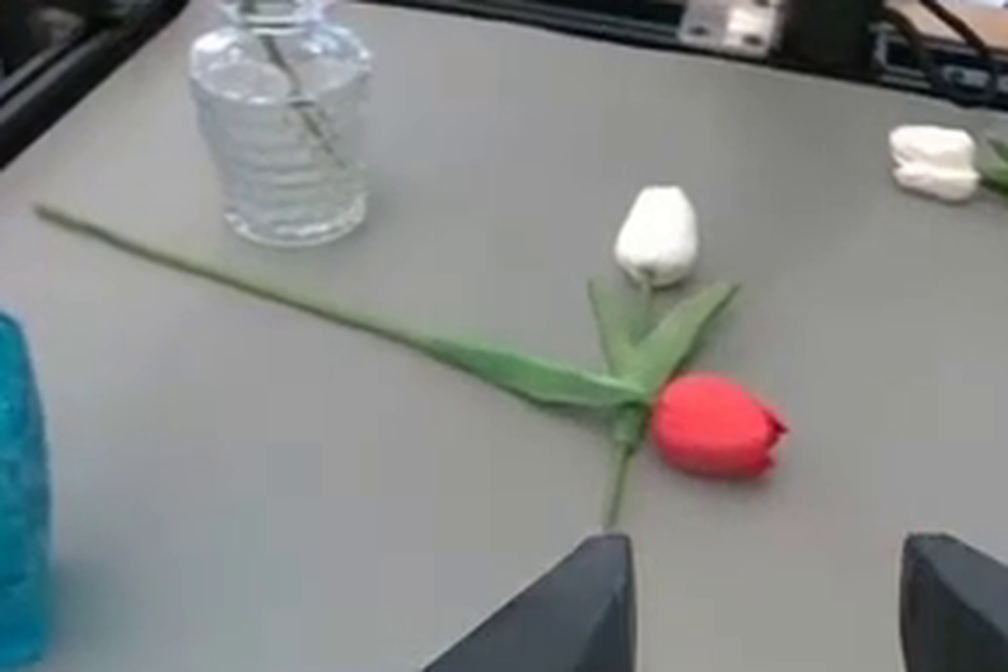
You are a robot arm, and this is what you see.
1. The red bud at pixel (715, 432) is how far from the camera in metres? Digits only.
0.40
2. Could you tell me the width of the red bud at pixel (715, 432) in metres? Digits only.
0.04
